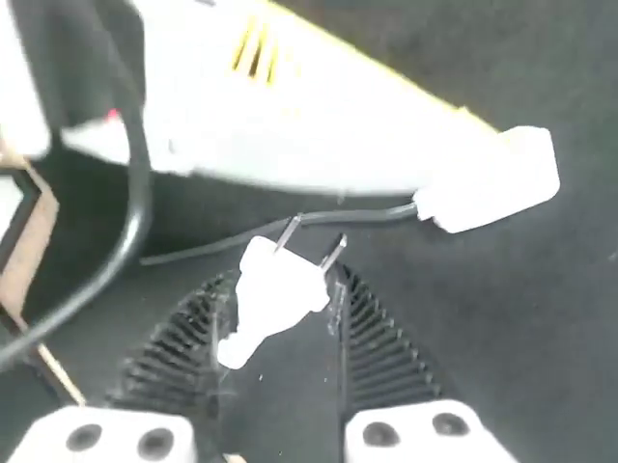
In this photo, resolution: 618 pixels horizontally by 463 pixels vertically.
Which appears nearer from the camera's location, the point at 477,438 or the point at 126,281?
the point at 477,438

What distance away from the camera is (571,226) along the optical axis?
0.209 m

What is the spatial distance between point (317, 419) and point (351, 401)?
0.537ft

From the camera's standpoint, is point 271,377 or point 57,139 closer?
point 57,139

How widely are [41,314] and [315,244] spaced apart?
136 mm

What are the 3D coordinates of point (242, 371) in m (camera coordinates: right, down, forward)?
(-0.031, 0.075, 0.225)

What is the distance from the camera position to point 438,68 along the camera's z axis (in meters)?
0.187

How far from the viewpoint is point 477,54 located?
0.609 feet

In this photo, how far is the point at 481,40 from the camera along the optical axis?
0.605 ft

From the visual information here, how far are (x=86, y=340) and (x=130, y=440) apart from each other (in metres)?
0.166

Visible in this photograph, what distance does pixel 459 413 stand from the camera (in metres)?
0.078

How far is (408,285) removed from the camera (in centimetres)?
21.4

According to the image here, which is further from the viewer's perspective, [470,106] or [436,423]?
[470,106]

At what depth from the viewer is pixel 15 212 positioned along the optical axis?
0.639 ft

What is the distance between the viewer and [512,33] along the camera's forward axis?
0.184m

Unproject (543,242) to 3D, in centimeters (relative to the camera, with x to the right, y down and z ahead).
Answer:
(11.5, 0.8, 21.1)

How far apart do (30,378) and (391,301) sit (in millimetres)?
184

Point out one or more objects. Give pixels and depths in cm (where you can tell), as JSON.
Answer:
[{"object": "white two-prong plug", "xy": [269, 302]}, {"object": "white socket", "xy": [493, 184], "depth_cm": 18.0}]
